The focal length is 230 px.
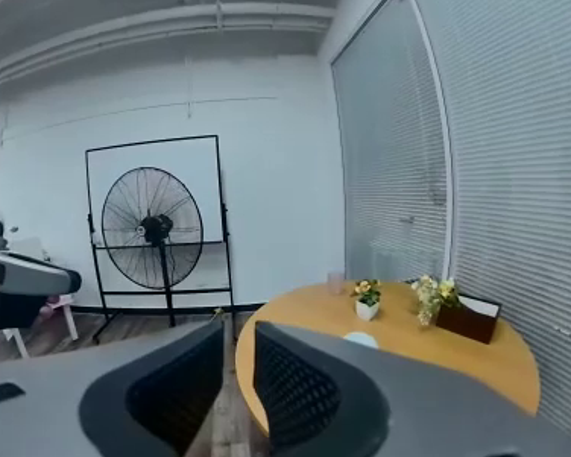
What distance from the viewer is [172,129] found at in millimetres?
2047

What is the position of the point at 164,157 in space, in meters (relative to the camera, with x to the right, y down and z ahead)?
(-1.068, -0.644, 1.807)

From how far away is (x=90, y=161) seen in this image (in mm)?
1646

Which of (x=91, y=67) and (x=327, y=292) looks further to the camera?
(x=91, y=67)

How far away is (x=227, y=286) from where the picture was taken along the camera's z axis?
2.303 m

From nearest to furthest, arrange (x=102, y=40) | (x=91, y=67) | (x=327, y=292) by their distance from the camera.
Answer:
1. (x=327, y=292)
2. (x=102, y=40)
3. (x=91, y=67)

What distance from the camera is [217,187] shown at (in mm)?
1946

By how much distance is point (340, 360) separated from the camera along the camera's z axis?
0.249 ft

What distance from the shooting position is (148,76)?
1912mm

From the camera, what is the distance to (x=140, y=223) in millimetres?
1430

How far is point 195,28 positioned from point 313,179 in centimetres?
191.1

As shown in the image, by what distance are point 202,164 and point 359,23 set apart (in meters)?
1.738

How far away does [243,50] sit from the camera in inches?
82.63

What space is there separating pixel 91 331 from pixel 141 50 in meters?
3.200

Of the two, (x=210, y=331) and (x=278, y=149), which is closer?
(x=210, y=331)

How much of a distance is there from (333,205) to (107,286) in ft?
8.239

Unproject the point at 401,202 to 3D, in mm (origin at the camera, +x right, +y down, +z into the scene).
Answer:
(749, -158, 1438)
